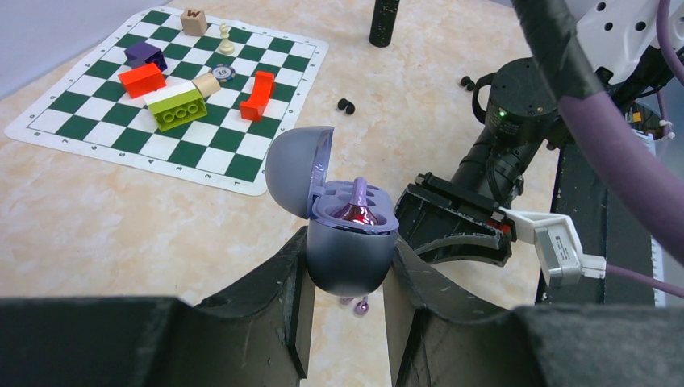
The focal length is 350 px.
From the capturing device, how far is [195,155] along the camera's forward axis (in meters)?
0.435

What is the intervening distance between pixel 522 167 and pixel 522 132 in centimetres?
5.8

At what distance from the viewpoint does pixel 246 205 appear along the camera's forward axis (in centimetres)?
40.4

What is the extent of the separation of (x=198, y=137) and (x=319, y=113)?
0.549ft

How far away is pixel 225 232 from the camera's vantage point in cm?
38.2

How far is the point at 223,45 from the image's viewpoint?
0.549 m

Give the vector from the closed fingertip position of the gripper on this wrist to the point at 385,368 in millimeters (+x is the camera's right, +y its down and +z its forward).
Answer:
(36, 143, 173)

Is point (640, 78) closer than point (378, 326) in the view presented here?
No

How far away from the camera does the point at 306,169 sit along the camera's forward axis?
100mm

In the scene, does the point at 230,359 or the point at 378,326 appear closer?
the point at 230,359

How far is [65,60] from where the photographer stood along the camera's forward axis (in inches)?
20.39

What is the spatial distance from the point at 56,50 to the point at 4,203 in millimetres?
269

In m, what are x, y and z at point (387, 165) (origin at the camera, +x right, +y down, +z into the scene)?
(0.053, -0.037, 0.459)

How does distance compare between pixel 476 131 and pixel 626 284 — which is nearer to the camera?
pixel 626 284

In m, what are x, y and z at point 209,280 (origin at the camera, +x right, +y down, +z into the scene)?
(-0.140, 0.088, 0.351)

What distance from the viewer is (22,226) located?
362 mm

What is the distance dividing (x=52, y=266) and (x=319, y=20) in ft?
1.788

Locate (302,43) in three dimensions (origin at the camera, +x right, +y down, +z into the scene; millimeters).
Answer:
(-76, -254, 589)

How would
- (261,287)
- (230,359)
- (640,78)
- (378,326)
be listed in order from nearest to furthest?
(230,359) → (261,287) → (378,326) → (640,78)

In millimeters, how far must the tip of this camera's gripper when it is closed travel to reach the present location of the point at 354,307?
224

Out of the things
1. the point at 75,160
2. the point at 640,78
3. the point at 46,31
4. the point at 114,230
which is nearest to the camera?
the point at 114,230

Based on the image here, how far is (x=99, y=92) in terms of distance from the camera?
47.9cm

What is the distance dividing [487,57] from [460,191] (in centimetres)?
42.4

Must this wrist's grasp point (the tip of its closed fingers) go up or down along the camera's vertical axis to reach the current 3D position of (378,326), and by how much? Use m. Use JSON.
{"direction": "down", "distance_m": 0.111}

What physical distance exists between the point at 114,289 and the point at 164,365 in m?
0.369

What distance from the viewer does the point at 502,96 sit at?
0.276 meters

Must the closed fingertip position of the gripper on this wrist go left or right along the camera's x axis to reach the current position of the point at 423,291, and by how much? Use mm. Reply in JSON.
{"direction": "right", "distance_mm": 18}
